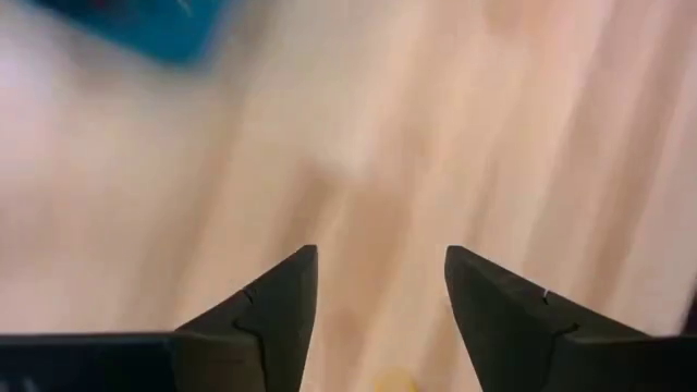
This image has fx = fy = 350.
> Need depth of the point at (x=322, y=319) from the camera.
26.1 centimetres
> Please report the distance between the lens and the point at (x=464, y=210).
26.6 centimetres
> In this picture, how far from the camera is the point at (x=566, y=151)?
27.0 centimetres
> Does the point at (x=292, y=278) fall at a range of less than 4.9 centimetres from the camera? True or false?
false
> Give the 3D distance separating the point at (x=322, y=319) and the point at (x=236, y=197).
10.9 centimetres
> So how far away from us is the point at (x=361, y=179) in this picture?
25.9 centimetres
